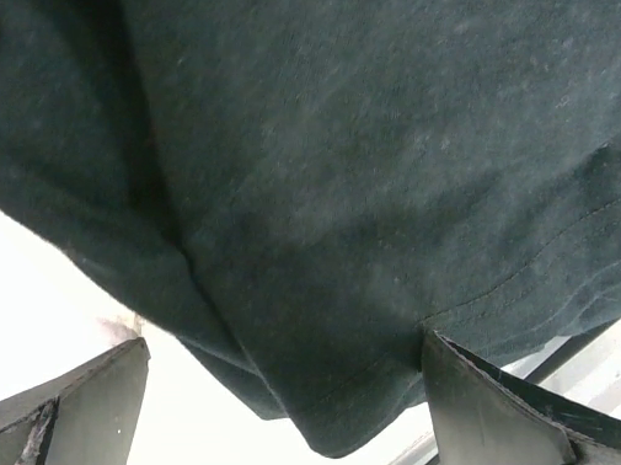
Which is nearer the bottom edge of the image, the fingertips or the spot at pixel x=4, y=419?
the spot at pixel x=4, y=419
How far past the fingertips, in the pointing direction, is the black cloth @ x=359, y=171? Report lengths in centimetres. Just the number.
1.1
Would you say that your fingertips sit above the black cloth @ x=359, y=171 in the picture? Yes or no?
no
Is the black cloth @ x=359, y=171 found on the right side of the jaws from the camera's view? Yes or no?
yes
